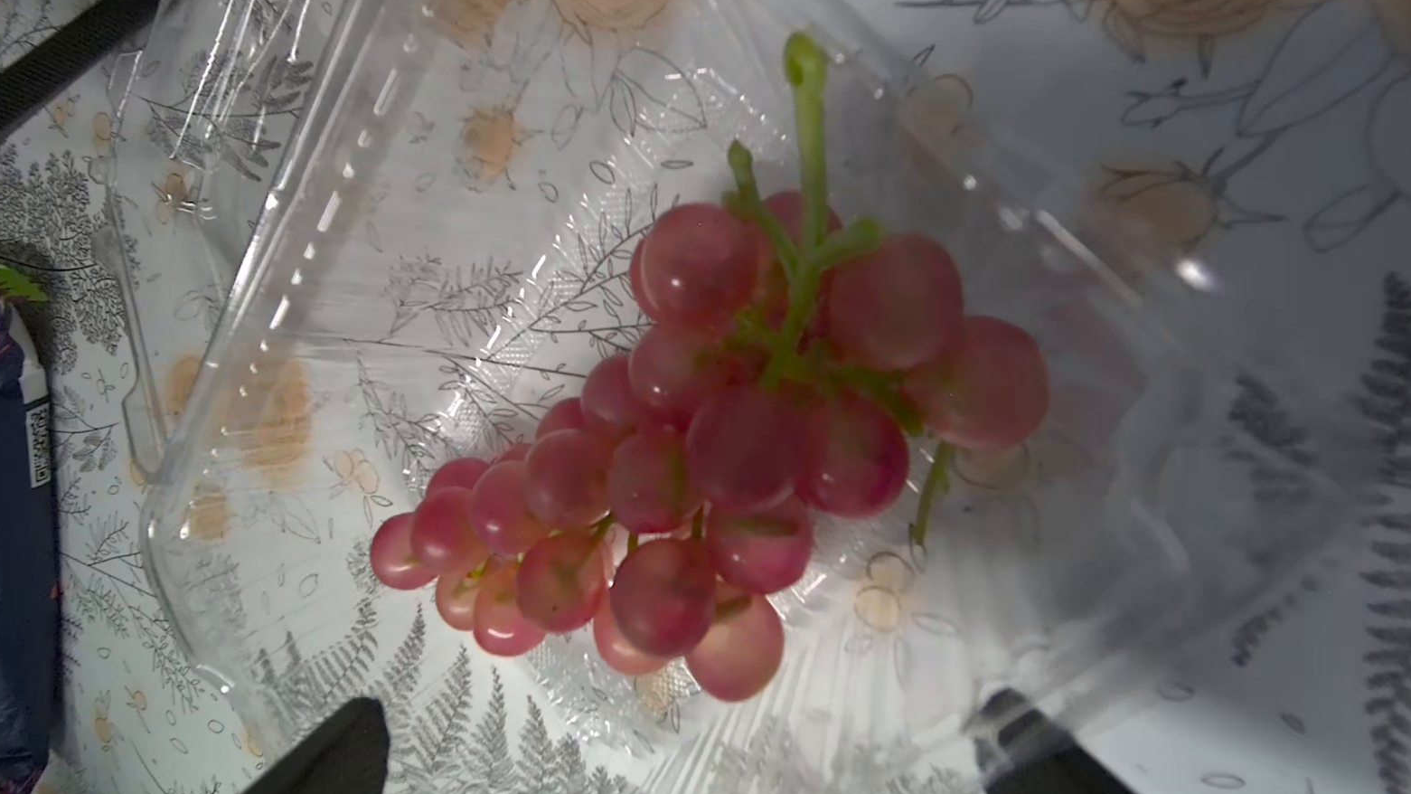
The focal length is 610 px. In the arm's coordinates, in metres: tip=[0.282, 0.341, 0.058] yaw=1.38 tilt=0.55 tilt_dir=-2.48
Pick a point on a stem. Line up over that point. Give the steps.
Stem: at (942, 452)
Spot straight below the gripper: (768, 600)
Gap right in the image ≈ 0.035 m
Gap up in the image ≈ 0.036 m
Image right, in the arm's axes = (cos(yaw), sin(yaw)) = (cos(1.38), sin(1.38)) = (0.190, 0.982)
Image up, in the arm's axes = (-sin(yaw), cos(yaw)) = (-0.982, 0.190)
Move = gap right × image right + gap up × image up = 0.035 × (0.190, 0.982) + 0.036 × (-0.982, 0.190) = (-0.029, 0.041) m
Goal = tip + move = (0.282, 0.341) + (-0.029, 0.041) = (0.253, 0.382) m
Length of the move = √((-0.029)² + 0.041²) = 0.050 m
Lined up before moving (within 0.02 m)? 0.050 ≥ 0.02, so no
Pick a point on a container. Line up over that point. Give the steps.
Container: at (550, 68)
Spot straight below the gripper: (768, 600)
Gap right in the image ≈ -0.056 m
Gap up in the image ≈ 0.115 m
Image right, in the arm's axes = (cos(yaw), sin(yaw)) = (cos(1.38), sin(1.38)) = (0.190, 0.982)
Image up, in the arm's axes = (-sin(yaw), cos(yaw)) = (-0.982, 0.190)
Move = gap right × image right + gap up × image up = -0.056 × (0.190, 0.982) + 0.115 × (-0.982, 0.190) = (-0.124, -0.033) m
Goal = tip + move = (0.282, 0.341) + (-0.124, -0.033) = (0.158, 0.308) m
Length of the move = √((-0.124)² + (-0.033)²) = 0.128 m
Lined up before moving (within 0.02 m)? 0.128 ≥ 0.02, so no
